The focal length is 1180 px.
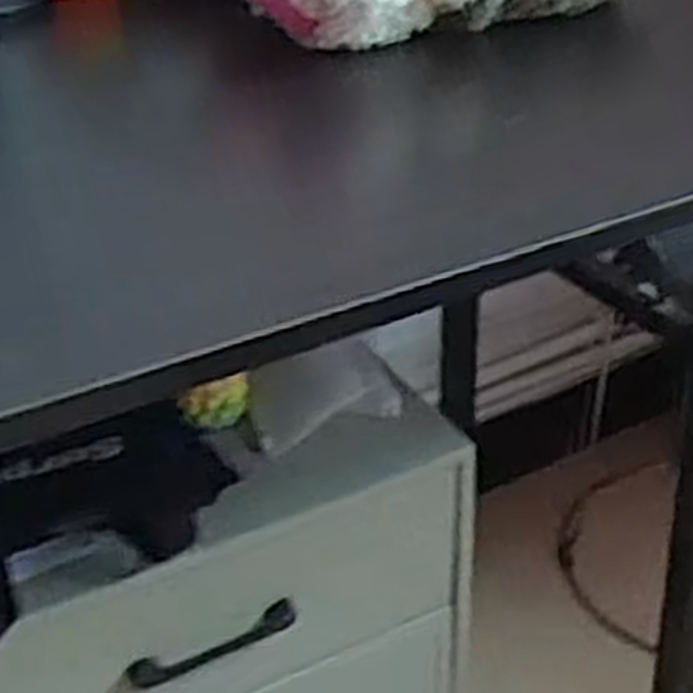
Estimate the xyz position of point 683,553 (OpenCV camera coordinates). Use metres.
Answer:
(0.308, 0.189, 1.071)

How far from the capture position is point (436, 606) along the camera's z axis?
1014mm

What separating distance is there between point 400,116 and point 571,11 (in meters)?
0.16

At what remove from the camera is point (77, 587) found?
0.83m

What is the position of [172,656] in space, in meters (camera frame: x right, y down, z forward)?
(-0.121, 0.217, 0.882)

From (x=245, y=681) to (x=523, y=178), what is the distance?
1.483ft

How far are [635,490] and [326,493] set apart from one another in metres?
0.70

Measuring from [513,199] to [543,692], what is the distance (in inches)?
22.70

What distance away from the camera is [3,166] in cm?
90.8

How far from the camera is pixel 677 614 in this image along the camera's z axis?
1.08m

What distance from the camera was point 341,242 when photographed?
97.7cm

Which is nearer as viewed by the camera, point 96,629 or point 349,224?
point 96,629

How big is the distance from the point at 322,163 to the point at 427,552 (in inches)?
12.81

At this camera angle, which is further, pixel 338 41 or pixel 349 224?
pixel 349 224

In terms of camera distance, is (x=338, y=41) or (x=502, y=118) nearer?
(x=338, y=41)

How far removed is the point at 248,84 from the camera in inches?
34.33

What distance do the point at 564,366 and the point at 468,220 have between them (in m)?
0.59

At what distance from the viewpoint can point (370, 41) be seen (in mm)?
817

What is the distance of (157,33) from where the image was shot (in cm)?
87.7

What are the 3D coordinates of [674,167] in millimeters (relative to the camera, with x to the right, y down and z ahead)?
(283, -154, 984)

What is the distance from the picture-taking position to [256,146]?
90.6 centimetres
